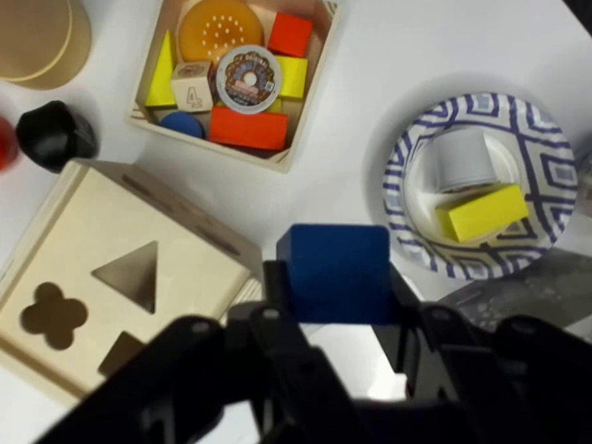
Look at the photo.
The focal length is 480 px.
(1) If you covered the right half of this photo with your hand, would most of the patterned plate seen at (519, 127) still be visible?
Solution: no
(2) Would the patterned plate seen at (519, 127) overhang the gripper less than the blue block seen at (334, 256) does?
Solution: no
